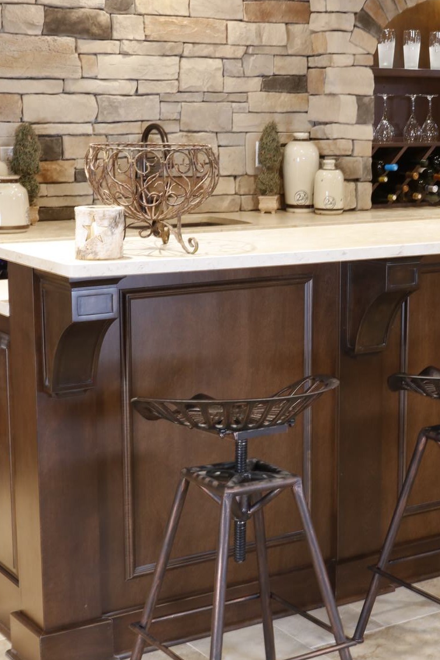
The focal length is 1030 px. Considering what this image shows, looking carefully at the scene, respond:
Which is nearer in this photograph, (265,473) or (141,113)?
(265,473)

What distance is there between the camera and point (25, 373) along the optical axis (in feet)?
8.96

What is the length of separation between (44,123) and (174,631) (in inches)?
119

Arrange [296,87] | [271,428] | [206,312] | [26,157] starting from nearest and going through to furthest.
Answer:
[271,428], [206,312], [26,157], [296,87]

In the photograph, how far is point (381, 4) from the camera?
18.8 ft

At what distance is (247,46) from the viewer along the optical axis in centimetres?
570

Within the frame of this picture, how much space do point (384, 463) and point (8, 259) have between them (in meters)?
1.36

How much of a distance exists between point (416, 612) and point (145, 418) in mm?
1183

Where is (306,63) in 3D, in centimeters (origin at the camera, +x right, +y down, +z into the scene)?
(50, -154, 592)

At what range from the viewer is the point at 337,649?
244 centimetres

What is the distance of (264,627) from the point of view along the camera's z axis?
278 centimetres

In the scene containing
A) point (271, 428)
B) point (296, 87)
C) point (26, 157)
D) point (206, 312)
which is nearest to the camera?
point (271, 428)

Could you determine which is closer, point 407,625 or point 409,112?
point 407,625

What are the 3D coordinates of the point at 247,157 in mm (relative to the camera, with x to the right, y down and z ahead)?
(159, -983, 5841)

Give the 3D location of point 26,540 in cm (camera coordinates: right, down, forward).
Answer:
(-53, 57, 281)

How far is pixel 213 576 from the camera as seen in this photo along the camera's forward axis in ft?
9.87

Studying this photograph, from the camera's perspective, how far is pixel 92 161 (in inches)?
103

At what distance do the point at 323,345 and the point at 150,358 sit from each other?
56 centimetres

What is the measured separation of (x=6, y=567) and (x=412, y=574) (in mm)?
1314

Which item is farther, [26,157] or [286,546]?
[26,157]

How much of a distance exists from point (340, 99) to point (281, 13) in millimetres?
596

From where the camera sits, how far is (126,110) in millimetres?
5384

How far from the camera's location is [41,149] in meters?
5.14
